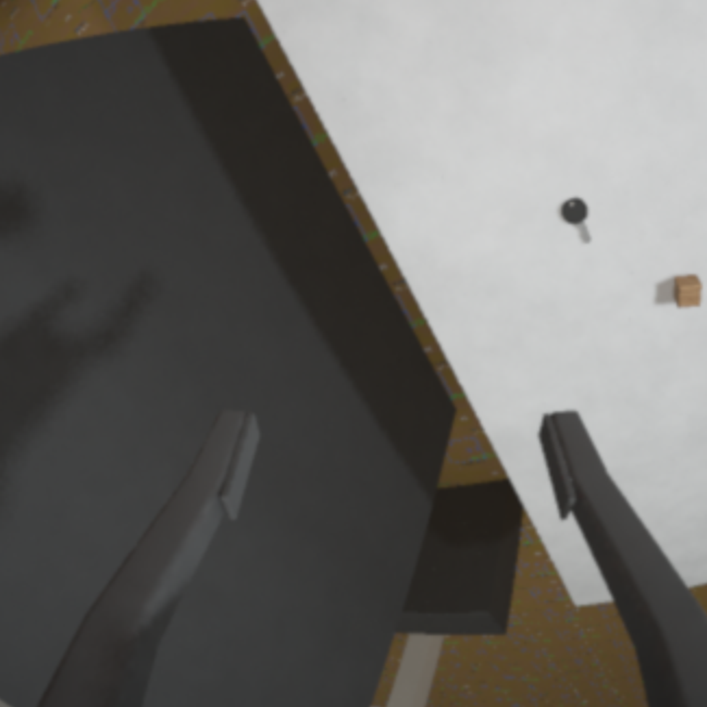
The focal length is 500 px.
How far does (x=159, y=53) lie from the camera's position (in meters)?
0.68

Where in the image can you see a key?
(577, 216)

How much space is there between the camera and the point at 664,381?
0.43 metres

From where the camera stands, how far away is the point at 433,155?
1.233 feet

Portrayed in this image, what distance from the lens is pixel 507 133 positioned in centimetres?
34.5

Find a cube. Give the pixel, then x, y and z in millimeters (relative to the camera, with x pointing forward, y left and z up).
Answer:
(688, 290), at (350, -276, 41)

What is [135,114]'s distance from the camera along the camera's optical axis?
2.074 ft

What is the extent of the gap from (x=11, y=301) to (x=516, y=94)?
0.53 meters

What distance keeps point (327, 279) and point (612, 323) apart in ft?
2.13

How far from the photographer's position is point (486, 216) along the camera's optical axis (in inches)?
15.49

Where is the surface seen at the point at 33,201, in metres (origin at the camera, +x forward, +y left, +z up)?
(0.486, 0.376, 0.158)

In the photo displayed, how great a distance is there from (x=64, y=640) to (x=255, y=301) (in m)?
0.57

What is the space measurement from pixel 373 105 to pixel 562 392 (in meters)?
0.33

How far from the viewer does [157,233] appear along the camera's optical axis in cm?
64.6

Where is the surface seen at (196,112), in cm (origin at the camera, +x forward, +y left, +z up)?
(74.5, 27.0, 39.2)

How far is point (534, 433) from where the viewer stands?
523 mm
